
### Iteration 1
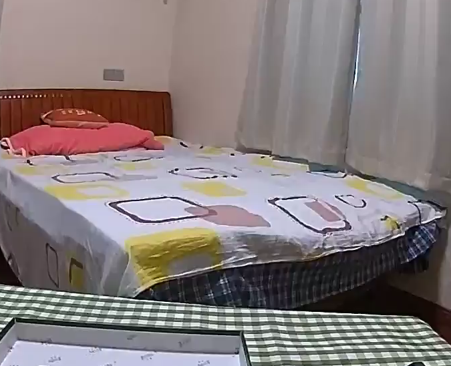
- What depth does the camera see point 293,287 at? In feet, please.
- About 3.4 feet.
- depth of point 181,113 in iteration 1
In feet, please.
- Its depth is about 10.1 feet.

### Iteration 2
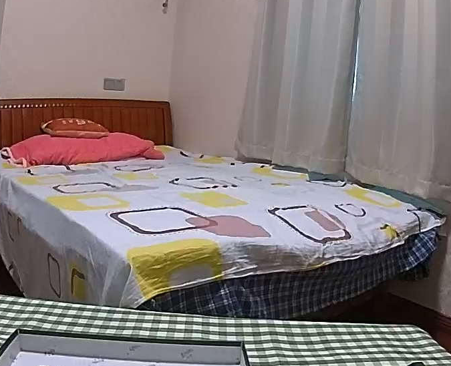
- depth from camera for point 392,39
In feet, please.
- About 5.7 feet from the camera.
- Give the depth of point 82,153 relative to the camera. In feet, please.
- It's roughly 7.3 feet from the lens.
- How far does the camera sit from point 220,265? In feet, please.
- Somewhere near 2.8 feet.
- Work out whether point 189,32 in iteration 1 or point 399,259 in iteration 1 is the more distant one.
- Farther: point 189,32 in iteration 1
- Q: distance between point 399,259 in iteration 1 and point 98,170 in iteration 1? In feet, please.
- Somewhere around 4.0 feet.

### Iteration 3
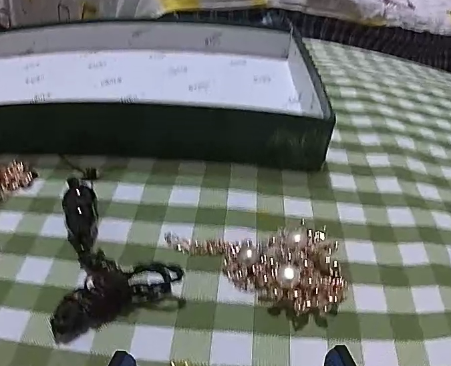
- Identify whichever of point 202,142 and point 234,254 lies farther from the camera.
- I think point 202,142.
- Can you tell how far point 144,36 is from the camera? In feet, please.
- I'd estimate 1.3 feet.
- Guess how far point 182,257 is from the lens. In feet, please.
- That's 0.6 feet.
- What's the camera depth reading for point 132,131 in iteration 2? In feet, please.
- Maybe 9.8 feet.

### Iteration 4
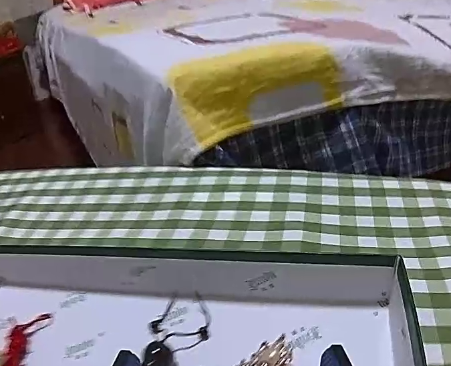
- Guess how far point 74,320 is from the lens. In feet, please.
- Roughly 0.8 feet from the viewpoint.
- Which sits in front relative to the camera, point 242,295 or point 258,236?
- Point 242,295 is nearer the lens.
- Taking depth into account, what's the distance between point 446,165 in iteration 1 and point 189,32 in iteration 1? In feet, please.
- Roughly 7.0 feet.
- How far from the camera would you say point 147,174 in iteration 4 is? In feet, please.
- Depth: 1.4 feet.

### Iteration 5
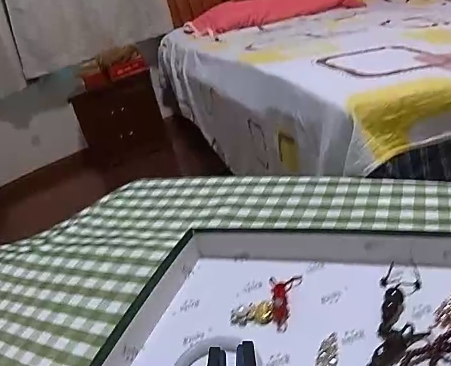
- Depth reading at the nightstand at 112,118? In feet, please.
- It's about 7.1 feet away.
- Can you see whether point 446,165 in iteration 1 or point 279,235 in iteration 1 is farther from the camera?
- Point 446,165 in iteration 1 is deeper.
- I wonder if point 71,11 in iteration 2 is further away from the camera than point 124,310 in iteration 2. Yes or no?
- yes
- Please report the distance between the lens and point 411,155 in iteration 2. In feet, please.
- 5.4 feet, roughly.
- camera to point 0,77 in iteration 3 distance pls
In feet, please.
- Close to 1.1 feet.
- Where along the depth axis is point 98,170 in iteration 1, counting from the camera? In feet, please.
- Point 98,170 in iteration 1 sits about 5.2 feet away.
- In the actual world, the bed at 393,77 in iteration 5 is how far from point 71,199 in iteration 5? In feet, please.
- Around 5.9 feet, point to point.
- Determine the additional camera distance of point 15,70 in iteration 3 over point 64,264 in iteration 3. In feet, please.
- The gap is 0.6 feet.
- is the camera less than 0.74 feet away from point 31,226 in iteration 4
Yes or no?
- no
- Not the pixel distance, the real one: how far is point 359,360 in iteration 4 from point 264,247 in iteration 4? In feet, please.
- 0.4 feet
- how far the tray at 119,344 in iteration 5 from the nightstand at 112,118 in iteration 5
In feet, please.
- About 6.5 feet, straight-line.
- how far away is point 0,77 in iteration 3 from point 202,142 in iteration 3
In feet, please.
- I get 0.8 feet.
